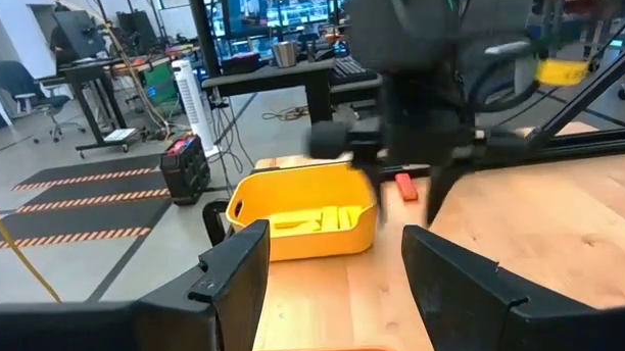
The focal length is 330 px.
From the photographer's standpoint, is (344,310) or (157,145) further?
(157,145)

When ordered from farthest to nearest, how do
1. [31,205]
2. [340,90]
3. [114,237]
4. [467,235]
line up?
[31,205], [114,237], [340,90], [467,235]

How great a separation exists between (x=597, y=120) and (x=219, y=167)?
3.140 metres

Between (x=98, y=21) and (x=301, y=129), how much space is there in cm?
251.3

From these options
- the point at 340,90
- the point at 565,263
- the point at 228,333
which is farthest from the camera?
the point at 340,90

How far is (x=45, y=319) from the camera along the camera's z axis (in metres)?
0.035

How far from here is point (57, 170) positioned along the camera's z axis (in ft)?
11.223

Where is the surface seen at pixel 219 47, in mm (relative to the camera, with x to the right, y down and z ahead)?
(-318, -436, 1131)

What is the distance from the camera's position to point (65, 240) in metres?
2.178

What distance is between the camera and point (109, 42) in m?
3.716

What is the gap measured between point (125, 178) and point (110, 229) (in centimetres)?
93.1

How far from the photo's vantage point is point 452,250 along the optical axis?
0.270ft

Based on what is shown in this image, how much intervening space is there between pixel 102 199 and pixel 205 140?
980 millimetres

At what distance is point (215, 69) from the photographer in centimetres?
115.4

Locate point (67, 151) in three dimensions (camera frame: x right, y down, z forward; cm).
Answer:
(-292.2, -28.7, 393.6)

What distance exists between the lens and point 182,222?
85.07 inches

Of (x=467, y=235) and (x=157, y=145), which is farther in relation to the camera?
(x=157, y=145)

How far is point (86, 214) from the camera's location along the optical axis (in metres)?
2.455

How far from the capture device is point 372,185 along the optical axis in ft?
1.077

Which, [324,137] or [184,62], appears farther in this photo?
[184,62]

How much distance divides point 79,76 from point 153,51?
112.5cm

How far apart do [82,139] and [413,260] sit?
5133 mm

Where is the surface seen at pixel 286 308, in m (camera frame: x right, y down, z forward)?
(-0.030, 0.154, 0.379)
